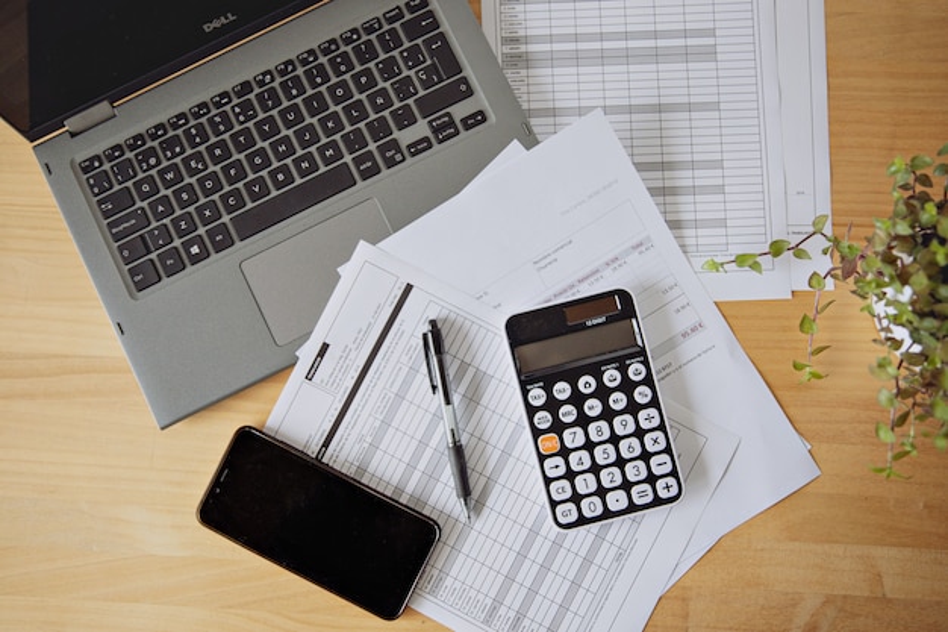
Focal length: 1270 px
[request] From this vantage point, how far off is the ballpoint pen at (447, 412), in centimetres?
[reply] Its depth is about 86.8 cm.
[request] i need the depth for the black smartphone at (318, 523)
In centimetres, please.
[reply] Estimated at 86.9 cm.
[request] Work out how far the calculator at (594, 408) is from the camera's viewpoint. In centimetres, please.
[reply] 86.8 cm, roughly.
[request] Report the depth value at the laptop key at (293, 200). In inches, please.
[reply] 34.9 in from the camera.
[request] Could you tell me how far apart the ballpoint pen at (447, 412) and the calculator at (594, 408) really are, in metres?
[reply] 0.100 m or so.
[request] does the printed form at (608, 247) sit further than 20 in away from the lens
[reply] Yes.
